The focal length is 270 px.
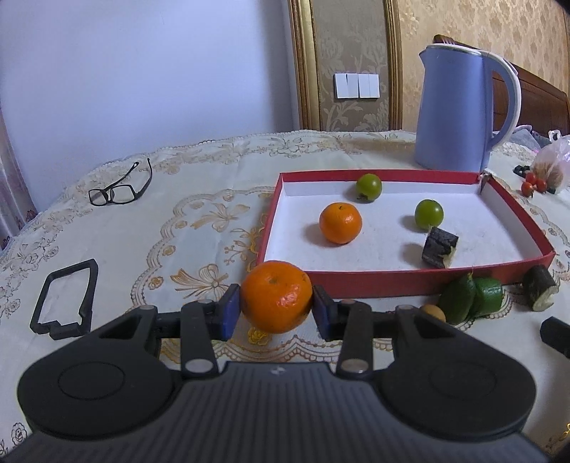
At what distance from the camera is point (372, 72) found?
78.3 cm

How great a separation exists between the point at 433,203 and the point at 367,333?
9.51 inches

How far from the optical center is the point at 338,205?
0.856 feet

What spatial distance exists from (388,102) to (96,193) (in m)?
0.965

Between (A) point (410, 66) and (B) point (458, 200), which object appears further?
(A) point (410, 66)

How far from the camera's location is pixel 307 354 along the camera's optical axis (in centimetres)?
17.3

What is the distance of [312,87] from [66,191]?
2.607 feet

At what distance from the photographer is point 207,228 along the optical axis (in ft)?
1.035

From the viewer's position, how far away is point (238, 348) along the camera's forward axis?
0.591 ft

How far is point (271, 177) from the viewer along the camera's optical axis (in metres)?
0.422

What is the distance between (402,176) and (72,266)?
455mm

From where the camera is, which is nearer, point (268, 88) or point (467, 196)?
point (467, 196)

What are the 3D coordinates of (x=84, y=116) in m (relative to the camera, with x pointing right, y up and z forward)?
(-0.743, 0.417, 0.760)

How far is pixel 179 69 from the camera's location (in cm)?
76.1

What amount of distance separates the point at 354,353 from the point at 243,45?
3.139ft

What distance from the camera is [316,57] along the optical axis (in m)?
0.732

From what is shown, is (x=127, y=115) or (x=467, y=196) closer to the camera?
(x=467, y=196)

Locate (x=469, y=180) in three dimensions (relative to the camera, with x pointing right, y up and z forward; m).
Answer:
(0.287, 0.067, 0.316)

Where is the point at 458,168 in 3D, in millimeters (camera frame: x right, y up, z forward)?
(310, 97, 371)

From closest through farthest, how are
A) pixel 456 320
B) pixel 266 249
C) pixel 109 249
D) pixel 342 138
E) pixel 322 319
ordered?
pixel 322 319
pixel 456 320
pixel 266 249
pixel 109 249
pixel 342 138

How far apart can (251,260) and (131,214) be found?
238 millimetres

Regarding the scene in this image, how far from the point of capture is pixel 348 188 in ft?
1.142

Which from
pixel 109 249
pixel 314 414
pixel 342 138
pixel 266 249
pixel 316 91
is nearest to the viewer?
pixel 314 414
